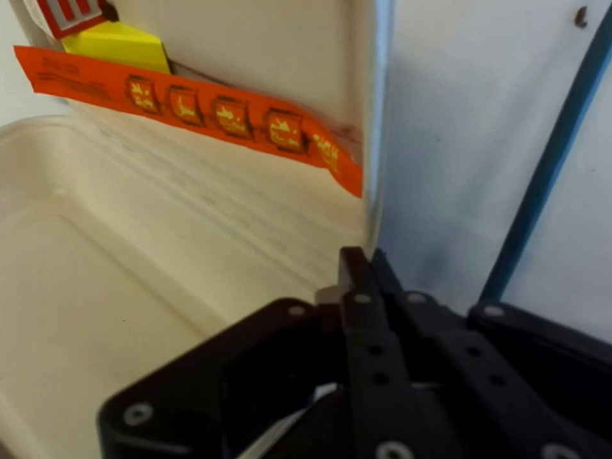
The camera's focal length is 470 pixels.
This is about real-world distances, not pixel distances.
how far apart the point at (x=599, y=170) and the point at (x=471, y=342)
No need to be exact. About 0.18 m
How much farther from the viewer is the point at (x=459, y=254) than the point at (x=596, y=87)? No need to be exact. About 0.06 m
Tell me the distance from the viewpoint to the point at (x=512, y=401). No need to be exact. About 0.08 m
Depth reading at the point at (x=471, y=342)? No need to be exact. About 0.10 m
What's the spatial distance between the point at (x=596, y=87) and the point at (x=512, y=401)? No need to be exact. About 0.19 m
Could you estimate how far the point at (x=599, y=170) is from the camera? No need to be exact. About 0.24 m
